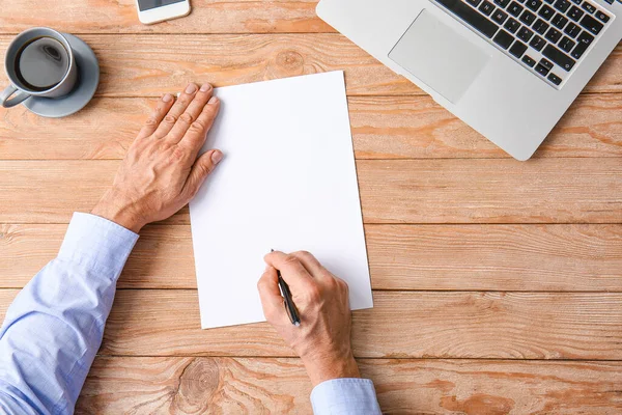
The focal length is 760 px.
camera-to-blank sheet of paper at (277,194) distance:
0.936 meters
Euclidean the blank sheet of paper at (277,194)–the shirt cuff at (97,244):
0.226 meters
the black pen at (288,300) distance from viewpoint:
0.886 meters
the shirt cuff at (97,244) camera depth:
0.923 meters
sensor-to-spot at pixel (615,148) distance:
0.928 meters
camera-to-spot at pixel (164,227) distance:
0.950 meters
